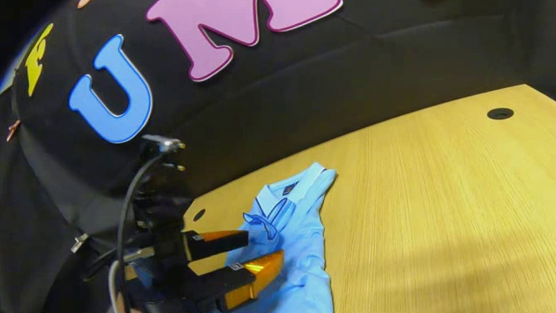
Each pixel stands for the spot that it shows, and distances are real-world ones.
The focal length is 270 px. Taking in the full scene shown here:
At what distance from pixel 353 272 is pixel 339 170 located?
25.9 cm

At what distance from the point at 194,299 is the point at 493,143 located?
1.426 ft

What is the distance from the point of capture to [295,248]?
342 mm

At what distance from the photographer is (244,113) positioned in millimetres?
628

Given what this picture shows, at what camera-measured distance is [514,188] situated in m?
0.21

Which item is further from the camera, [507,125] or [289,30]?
[289,30]

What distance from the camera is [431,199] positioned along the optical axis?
0.28 m

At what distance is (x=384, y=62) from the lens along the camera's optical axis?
487 millimetres

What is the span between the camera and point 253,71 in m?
0.56

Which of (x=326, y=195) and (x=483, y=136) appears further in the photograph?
(x=326, y=195)

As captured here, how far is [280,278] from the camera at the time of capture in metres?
0.32

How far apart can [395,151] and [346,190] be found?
0.12 metres

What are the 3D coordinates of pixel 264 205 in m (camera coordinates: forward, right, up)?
(0.549, -0.030, -0.114)

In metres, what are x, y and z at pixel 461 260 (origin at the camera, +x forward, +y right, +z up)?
(0.185, 0.167, -0.108)

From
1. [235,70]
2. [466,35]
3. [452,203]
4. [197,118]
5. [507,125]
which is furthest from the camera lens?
[197,118]

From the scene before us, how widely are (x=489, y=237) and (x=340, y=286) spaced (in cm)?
17.3

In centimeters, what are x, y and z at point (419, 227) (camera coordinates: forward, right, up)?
(25.5, 15.6, -8.8)

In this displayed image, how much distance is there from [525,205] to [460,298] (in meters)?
0.14

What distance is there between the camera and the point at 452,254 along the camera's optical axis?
197mm

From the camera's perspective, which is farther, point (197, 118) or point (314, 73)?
point (197, 118)

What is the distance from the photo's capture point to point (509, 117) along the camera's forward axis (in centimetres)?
32.3

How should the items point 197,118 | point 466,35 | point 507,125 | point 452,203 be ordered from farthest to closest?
point 197,118 > point 466,35 > point 507,125 > point 452,203

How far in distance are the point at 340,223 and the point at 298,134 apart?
33.9cm
